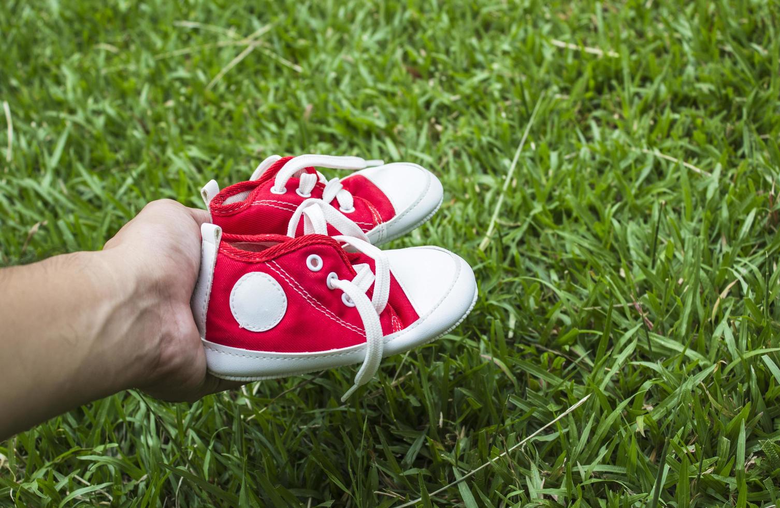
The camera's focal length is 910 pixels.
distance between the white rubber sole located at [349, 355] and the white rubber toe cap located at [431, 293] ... 48 mm
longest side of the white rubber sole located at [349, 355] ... 115 mm
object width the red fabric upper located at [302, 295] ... 50 mm
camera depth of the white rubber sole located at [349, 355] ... 393 mm
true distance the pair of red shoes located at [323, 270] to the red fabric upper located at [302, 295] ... 15 mm
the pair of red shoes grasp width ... 119 mm
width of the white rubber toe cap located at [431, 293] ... 44 mm
